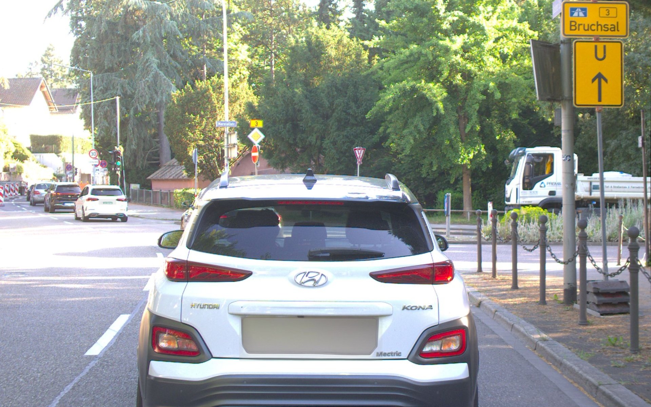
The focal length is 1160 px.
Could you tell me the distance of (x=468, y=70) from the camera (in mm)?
50607

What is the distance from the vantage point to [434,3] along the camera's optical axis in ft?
156

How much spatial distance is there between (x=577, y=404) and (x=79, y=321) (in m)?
6.20

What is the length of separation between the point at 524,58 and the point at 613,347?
42.7m

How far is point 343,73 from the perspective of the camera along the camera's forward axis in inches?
1987

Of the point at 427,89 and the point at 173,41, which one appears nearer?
the point at 427,89

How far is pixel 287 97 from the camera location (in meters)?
53.4

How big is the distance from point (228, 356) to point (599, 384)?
3.89 m

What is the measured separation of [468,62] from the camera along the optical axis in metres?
48.2

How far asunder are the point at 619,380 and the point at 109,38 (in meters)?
71.7

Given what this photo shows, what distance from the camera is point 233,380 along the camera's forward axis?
545cm

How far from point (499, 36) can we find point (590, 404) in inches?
1589

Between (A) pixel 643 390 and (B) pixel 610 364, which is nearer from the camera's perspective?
(A) pixel 643 390

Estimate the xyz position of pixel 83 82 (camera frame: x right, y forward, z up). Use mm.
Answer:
(-15825, 76653, 7635)

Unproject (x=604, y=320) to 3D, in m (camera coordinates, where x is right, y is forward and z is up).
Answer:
(2.95, 12.20, -1.26)

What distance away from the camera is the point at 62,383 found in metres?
8.74

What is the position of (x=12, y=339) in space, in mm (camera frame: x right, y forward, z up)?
(-3009, 11228, -1346)

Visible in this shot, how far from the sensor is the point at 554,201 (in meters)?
34.9

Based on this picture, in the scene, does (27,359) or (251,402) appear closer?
(251,402)

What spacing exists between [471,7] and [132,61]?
3449 cm

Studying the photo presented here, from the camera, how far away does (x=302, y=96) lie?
170 feet

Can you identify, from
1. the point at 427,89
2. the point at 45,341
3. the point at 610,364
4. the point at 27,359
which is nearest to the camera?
the point at 610,364

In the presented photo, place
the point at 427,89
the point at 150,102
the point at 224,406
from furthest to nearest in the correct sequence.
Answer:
the point at 150,102
the point at 427,89
the point at 224,406
